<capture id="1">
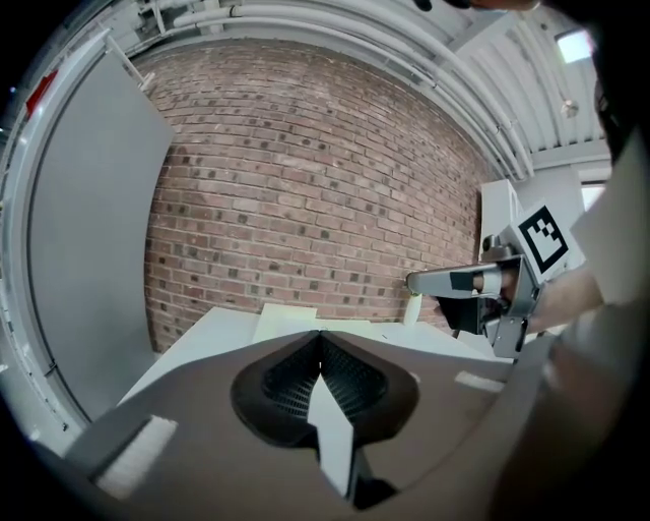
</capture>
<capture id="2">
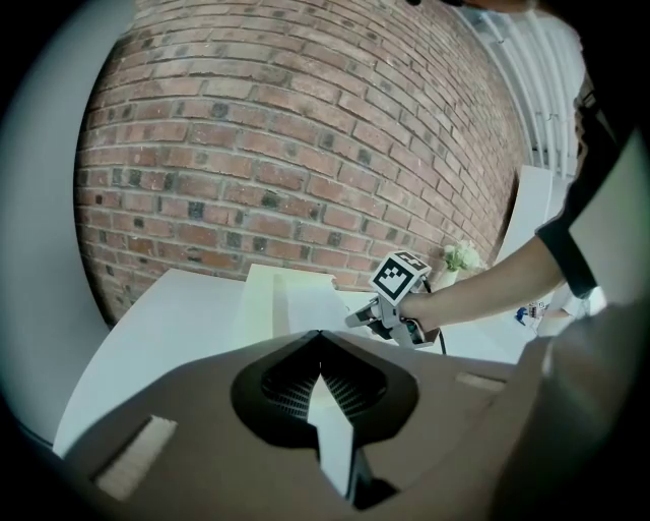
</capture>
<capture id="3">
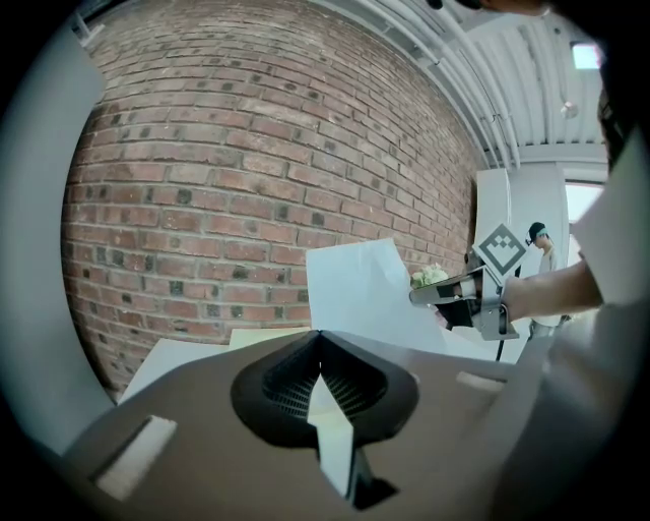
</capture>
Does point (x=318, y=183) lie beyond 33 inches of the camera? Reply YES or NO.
NO
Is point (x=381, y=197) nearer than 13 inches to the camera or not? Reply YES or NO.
NO
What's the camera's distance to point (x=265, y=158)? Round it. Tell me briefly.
The camera sees point (x=265, y=158) at a depth of 14 inches.
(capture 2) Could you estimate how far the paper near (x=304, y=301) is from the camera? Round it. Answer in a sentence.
The camera is separated from the paper near (x=304, y=301) by 16 inches.
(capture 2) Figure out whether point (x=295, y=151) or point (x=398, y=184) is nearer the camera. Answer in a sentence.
Of point (x=398, y=184) and point (x=295, y=151), the one in front from the camera's view is point (x=295, y=151).
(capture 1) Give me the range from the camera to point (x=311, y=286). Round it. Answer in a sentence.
The distance between the camera and point (x=311, y=286) comes out to 28 inches.
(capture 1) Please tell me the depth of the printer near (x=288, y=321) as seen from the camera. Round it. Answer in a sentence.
The range from the camera to the printer near (x=288, y=321) is 25 inches.
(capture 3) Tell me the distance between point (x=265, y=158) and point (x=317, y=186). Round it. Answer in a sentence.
The vector from point (x=265, y=158) to point (x=317, y=186) has a length of 7 inches.
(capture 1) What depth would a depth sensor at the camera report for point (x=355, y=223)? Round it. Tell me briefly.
The distance from the camera to point (x=355, y=223) is 28 inches.
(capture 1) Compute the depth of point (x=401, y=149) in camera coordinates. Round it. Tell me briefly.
The distance from the camera to point (x=401, y=149) is 30 inches.
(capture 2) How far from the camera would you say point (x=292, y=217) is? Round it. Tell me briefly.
The depth of point (x=292, y=217) is 15 inches.
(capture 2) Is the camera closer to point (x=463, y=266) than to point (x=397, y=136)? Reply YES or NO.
NO
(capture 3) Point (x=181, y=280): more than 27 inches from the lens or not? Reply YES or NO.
NO
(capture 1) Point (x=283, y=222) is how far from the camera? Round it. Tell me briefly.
From the lens, point (x=283, y=222) is about 25 inches away.
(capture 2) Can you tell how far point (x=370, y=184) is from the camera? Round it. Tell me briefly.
By my estimate, point (x=370, y=184) is 15 inches from the camera.
